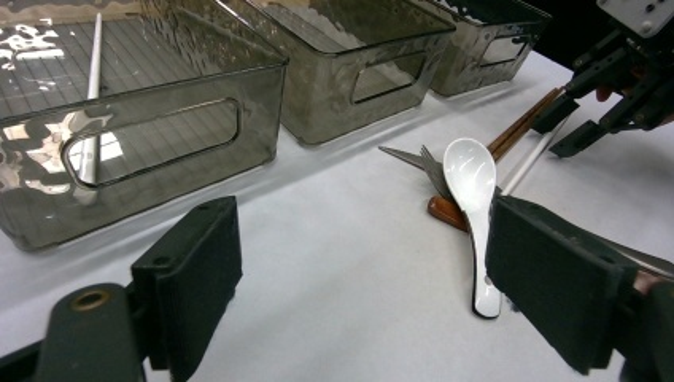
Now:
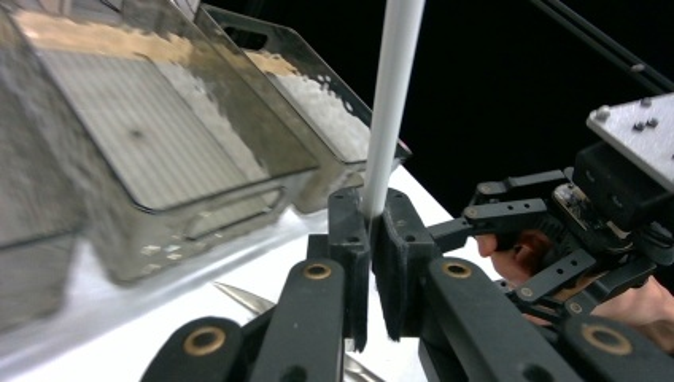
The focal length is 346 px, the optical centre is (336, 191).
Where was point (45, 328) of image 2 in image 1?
[267, 172]
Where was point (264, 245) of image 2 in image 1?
[414, 122]
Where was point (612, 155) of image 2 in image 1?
moved
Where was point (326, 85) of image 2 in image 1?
out of view
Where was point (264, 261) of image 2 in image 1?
[417, 133]
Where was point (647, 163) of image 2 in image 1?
out of view
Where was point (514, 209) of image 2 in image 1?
moved
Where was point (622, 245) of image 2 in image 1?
moved
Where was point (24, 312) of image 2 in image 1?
[255, 154]
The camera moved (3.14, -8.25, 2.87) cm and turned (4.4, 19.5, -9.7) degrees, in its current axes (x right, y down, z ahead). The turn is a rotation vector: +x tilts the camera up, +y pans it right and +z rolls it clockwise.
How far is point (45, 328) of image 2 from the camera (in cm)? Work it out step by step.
In image 1: (267, 172)
Lens distortion: small
With the camera's turn undone = (267, 172) rotated by (-4.4, -19.5, 9.7) degrees = (134, 174)
Shift in y = 174 - 328 = -154 px
Pixels from centre = 174 - 191 = -17 px
Depth = (focal length · move down - pixels from centre · move ahead) / shift = (346 · (-8.25) - (-17) · 2.87) / (-154) = (-2854.5 - (-48.79)) / (-154) = -2805.71 / (-154) = 18.2 cm
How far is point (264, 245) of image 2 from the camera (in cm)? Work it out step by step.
In image 1: (414, 122)
Lens distortion: small
With the camera's turn undone = (414, 122) rotated by (-4.4, -19.5, 9.7) degrees = (303, 154)
Shift in y = 154 - 245 = -91 px
Pixels from centre = 154 - 191 = -37 px
Depth = (focal length · move down - pixels from centre · move ahead) / shift = (346 · (-8.25) - (-37) · 2.87) / (-91) = (-2854.5 - (-106.19)) / (-91) = -2748.31 / (-91) = 30.2 cm
